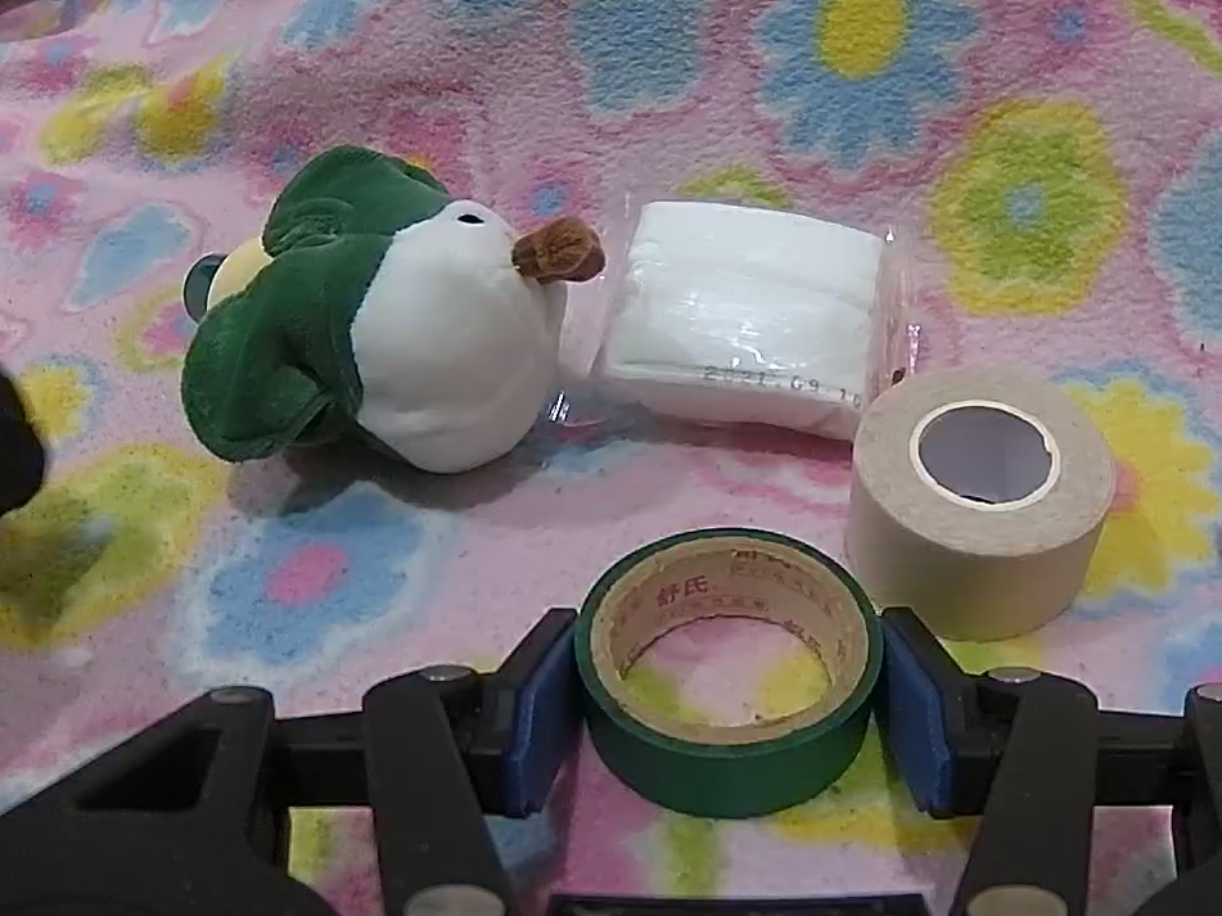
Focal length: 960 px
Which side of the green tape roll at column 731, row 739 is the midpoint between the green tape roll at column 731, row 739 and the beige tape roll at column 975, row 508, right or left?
right
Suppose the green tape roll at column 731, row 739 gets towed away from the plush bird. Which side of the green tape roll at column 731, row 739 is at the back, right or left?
left
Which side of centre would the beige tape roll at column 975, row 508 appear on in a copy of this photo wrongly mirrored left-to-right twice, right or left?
right
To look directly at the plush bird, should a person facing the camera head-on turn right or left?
right
